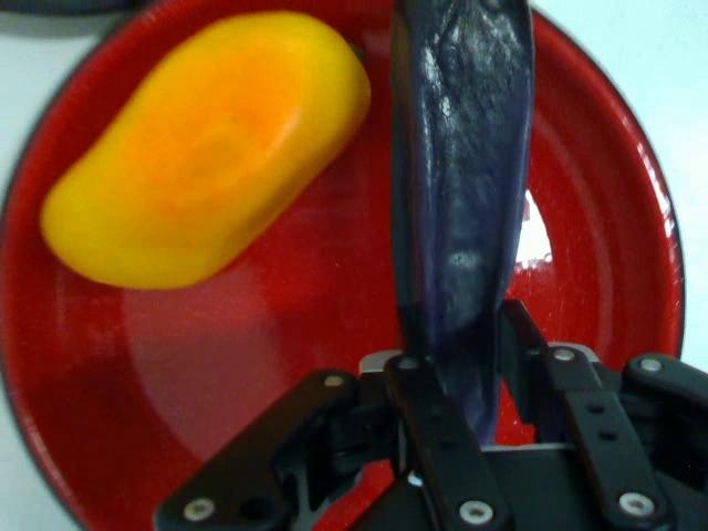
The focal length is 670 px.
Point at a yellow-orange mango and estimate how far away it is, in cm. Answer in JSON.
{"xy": [249, 107], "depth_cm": 20.9}
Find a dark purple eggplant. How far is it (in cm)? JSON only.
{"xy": [460, 52], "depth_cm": 16.7}
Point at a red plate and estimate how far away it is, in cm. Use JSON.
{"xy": [131, 384], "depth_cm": 26.0}
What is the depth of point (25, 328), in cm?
23.5
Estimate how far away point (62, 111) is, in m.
0.220
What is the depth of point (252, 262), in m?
0.263
